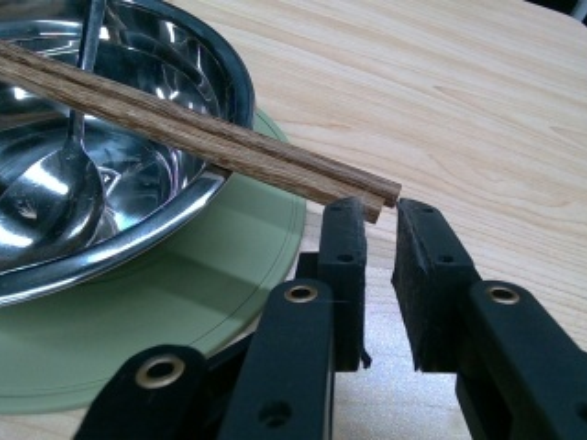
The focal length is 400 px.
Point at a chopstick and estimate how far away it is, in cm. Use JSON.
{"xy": [301, 171], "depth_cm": 9.9}
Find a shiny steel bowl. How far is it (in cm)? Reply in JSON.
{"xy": [164, 54], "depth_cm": 15.6}
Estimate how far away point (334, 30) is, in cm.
26.3
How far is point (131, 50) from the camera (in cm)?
15.7
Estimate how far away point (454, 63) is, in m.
0.265
